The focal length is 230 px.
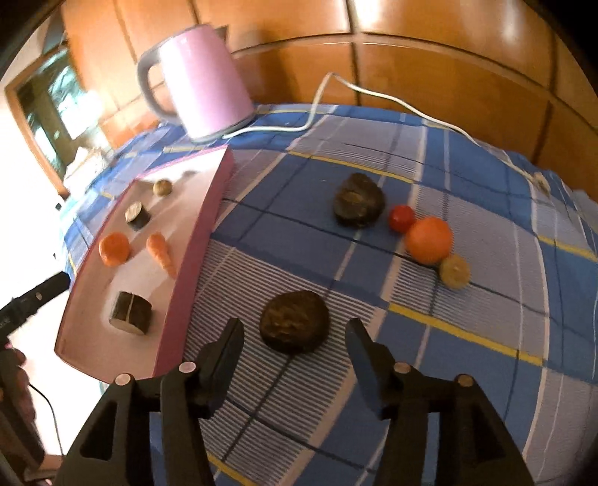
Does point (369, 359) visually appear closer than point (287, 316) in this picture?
Yes

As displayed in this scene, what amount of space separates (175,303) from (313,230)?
0.129m

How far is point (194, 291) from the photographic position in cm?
17.6

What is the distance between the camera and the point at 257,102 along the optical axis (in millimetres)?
472

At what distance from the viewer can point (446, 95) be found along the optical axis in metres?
0.258

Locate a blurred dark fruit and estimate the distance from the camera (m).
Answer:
(294, 322), 0.126 m

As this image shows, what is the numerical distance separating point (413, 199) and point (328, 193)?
0.091m

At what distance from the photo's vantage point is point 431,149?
0.829ft

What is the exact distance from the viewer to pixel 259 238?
0.206 m

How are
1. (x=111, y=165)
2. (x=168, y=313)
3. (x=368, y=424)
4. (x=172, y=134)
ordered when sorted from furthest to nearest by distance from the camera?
(x=111, y=165) → (x=172, y=134) → (x=168, y=313) → (x=368, y=424)

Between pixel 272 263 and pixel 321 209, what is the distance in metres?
0.074

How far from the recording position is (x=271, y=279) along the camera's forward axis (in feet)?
0.589

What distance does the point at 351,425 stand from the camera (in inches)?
4.25

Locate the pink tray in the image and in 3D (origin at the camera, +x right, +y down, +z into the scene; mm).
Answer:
(194, 258), at (-84, -2, 182)

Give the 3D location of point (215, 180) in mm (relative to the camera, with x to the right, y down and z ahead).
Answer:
(-85, -87, 229)

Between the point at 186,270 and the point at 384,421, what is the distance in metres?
0.176

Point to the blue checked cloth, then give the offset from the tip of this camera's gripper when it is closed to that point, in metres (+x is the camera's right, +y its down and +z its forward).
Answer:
[467,317], offset (0.130, 0.006, 0.003)

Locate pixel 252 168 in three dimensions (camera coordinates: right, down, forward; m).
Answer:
(-0.052, -0.118, 0.274)

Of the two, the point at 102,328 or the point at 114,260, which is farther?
the point at 114,260

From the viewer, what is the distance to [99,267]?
22.7 centimetres
